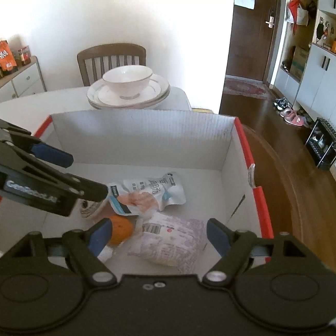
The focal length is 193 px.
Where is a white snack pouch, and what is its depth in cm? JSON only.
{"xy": [149, 192], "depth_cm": 27.1}
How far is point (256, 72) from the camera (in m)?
2.350
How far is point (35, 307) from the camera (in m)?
0.034
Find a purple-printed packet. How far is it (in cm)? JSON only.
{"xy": [172, 240], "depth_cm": 19.1}
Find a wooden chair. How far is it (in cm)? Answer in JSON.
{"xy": [111, 62], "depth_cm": 102.2}
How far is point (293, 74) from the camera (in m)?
1.746
